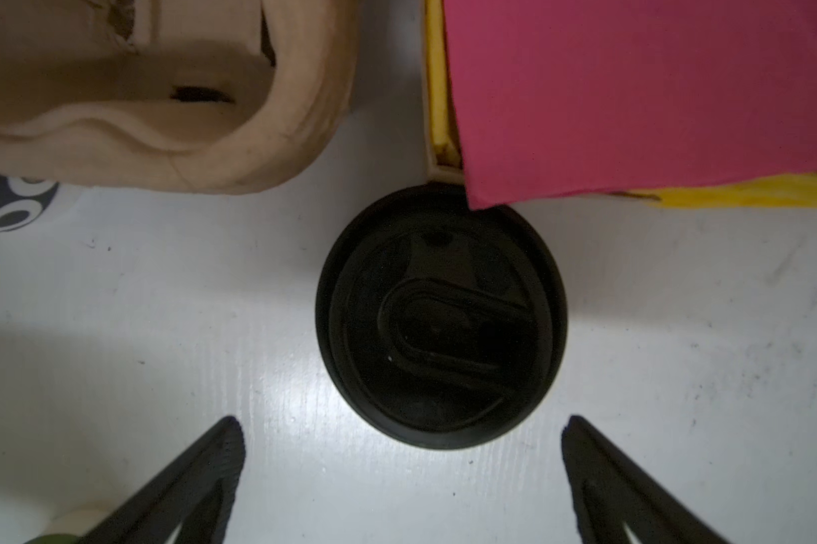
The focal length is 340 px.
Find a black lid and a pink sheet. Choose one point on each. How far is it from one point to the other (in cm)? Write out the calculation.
Black lid: pixel (441, 315), depth ≈ 11.2 cm
Pink sheet: pixel (638, 67), depth ≈ 8.4 cm
Difference in the image plane ≈ 7.8 cm
Depth difference = 11.2 − 8.4 = 2.8 cm
Straight-line distance = √(difference in the image plane² + depth difference²) = √(7.8² + 2.8²) = 8.3 cm
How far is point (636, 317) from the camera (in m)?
0.144
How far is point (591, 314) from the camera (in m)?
0.144
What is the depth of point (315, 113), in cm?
7.9
